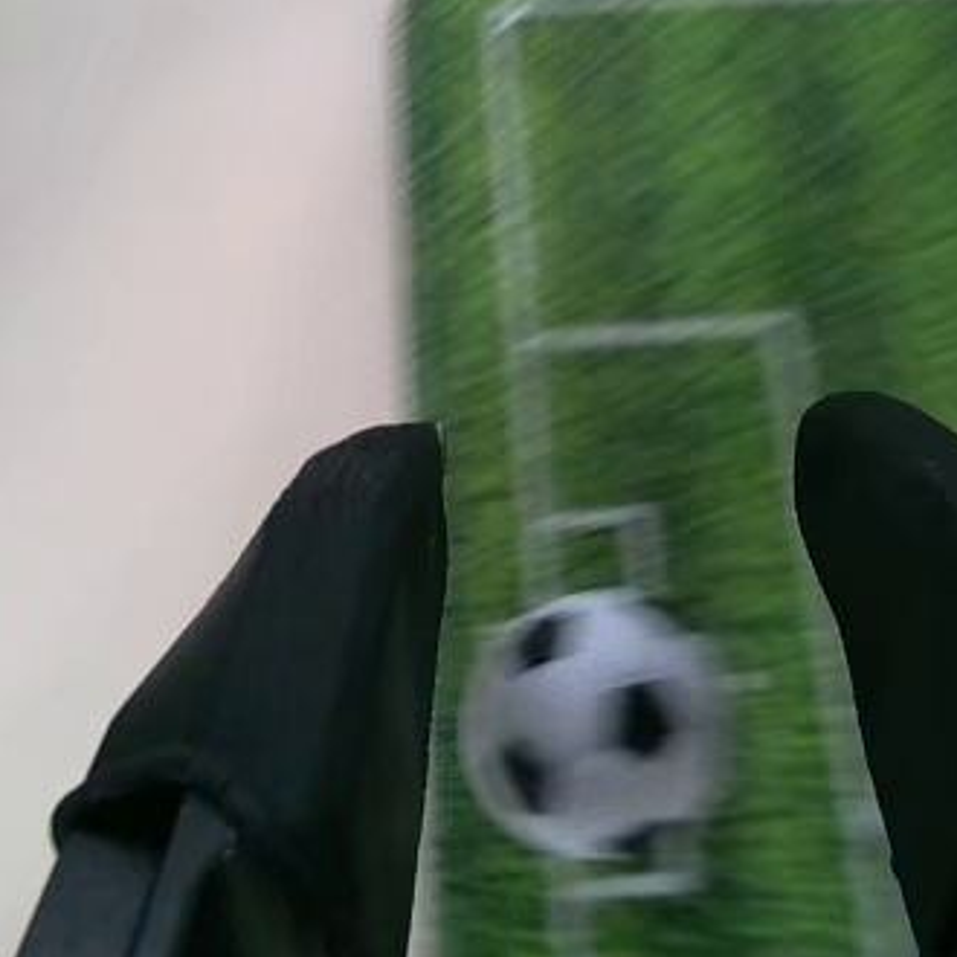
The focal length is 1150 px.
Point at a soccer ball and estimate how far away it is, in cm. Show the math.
Location: (593, 711)
Opposite edges: (593, 593), (593, 859)
Size in the image = 859 - 593 = 266 px
Actual size ≈ 2.6 cm
Distance from the camera = focal length * actual size / size in the image = 1150 * 2.6 / 266 = 11.2 cm
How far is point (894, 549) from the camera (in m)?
0.080
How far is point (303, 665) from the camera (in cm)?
6.4
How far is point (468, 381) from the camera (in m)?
0.133
